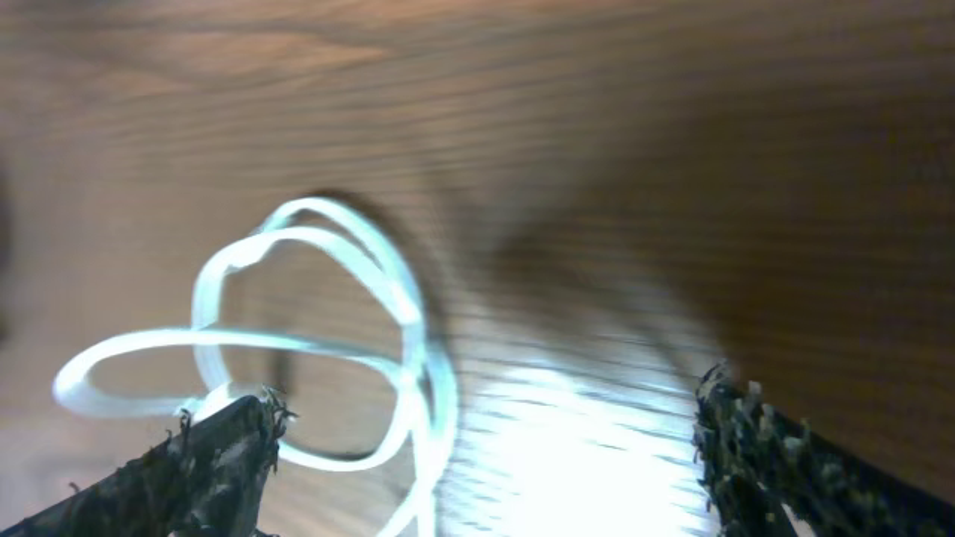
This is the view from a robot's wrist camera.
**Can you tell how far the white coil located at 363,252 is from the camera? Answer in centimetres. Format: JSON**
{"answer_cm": 15.5}

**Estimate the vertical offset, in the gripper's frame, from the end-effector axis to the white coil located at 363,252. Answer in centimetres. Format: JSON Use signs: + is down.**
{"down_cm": -1.1}

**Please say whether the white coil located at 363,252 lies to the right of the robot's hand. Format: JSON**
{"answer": false}

